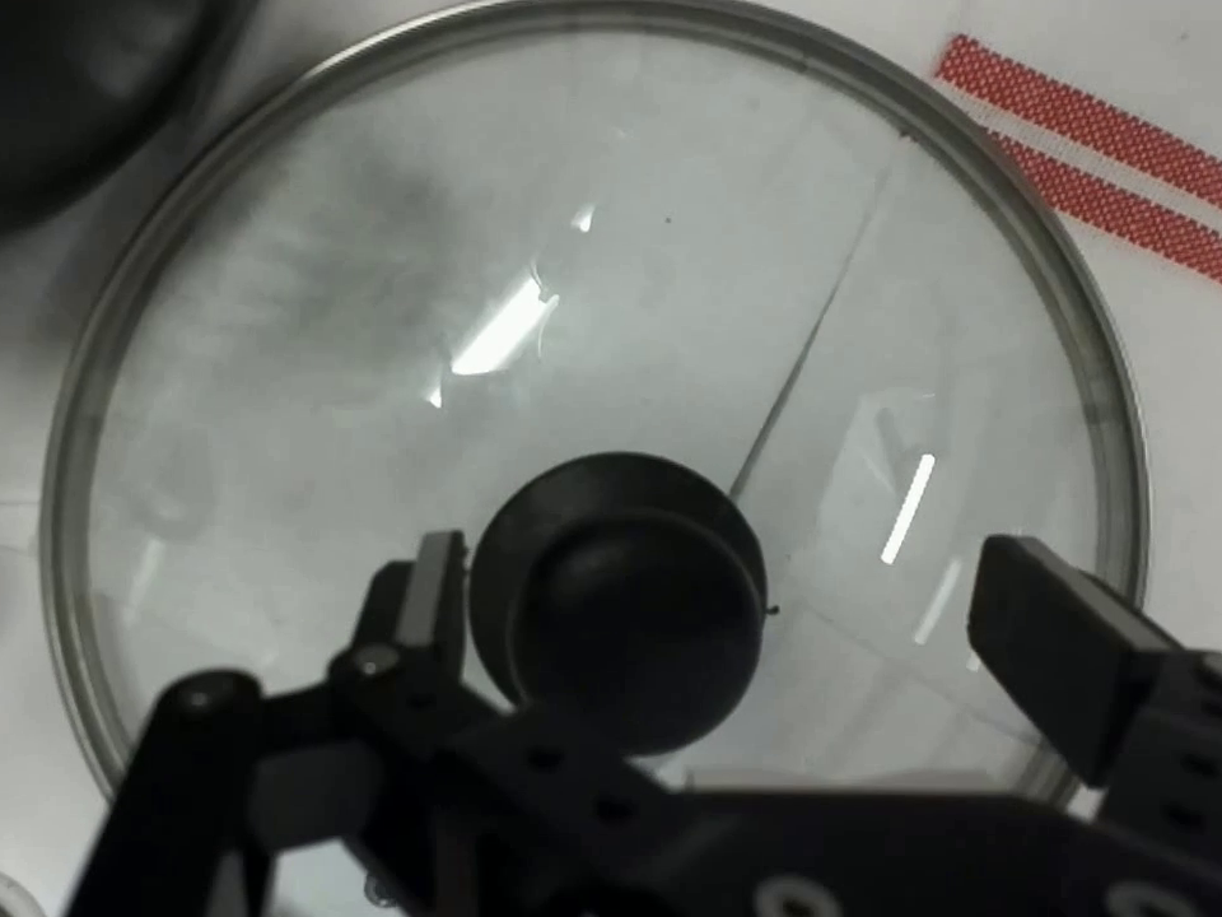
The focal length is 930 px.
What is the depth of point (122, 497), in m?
0.23
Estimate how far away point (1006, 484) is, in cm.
22.0
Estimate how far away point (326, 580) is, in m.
0.23
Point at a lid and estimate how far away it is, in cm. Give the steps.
Position in the image: (592, 227)
Opposite edges: (68, 386), (1132, 402)
Size in pixels = sqrt((1132 - 68)^2 + (402 - 386)^2) = 1064 px
True size: about 24.4 cm
Depth = focal length * true size / size in pixels = 930 * 24.4 / 1064 = 21.3 cm
